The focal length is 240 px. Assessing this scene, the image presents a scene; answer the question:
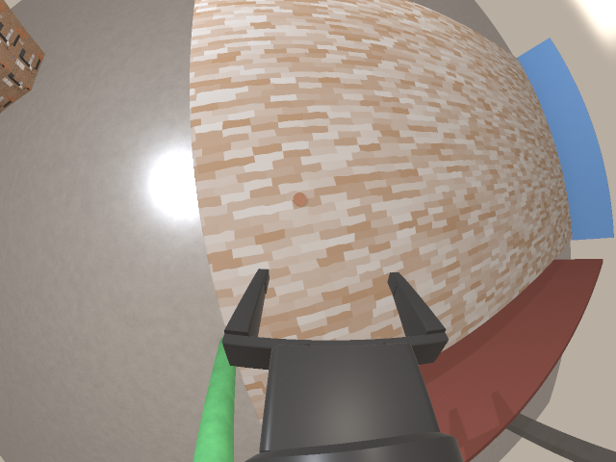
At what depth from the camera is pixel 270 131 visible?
1.250 feet

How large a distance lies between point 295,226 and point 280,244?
0.037 m

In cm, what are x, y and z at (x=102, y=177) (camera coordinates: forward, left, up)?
(92.6, 108.4, 28.2)

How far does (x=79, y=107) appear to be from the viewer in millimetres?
873

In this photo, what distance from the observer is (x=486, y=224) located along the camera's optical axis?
50.2 cm

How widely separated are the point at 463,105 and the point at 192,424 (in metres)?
1.865

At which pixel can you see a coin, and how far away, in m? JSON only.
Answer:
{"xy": [299, 199], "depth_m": 0.383}

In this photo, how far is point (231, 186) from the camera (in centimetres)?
36.0

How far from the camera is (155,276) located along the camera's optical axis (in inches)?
38.64

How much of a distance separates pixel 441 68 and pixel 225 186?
673 millimetres

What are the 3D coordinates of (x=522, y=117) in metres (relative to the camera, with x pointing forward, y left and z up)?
(0.643, -0.892, 0.471)

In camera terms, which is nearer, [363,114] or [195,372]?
[363,114]

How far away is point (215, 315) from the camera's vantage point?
1.042 meters

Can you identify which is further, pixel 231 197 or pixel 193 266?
pixel 193 266

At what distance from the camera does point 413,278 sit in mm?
431

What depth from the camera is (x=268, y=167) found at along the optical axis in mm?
376

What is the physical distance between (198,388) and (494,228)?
4.687 ft
